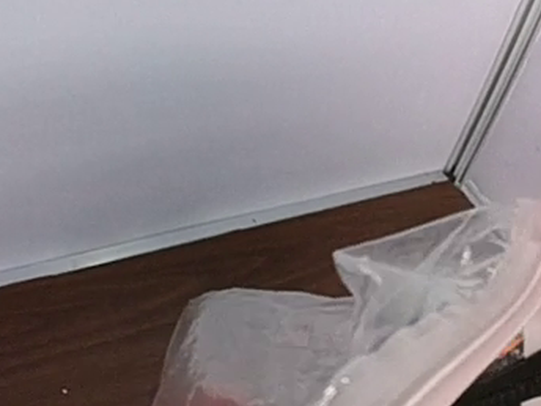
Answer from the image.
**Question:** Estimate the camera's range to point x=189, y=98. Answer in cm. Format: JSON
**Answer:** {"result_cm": 51}

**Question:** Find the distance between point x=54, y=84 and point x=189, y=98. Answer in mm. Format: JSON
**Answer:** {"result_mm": 136}

